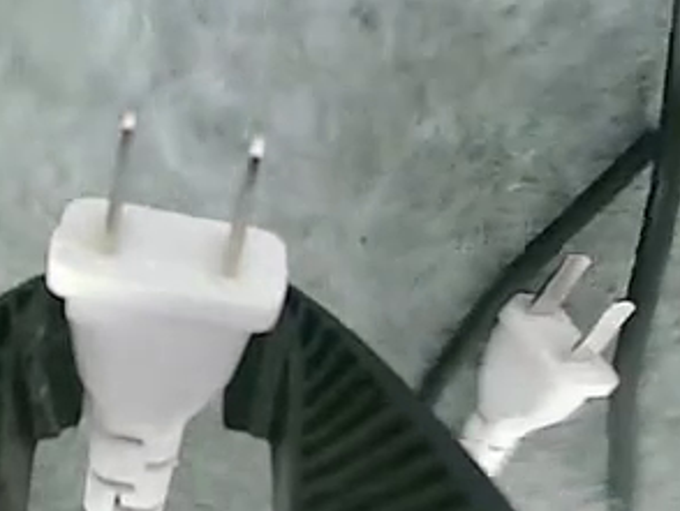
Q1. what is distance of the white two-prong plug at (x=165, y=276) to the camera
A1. 11.7 cm

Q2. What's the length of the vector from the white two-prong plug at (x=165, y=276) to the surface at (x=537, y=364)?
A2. 11.3 cm

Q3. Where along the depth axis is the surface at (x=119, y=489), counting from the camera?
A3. 13.8 cm

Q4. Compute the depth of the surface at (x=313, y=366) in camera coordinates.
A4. 11.5 cm

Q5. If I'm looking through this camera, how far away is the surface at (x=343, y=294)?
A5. 21.3 cm

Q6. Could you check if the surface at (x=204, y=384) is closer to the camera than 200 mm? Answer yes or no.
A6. yes

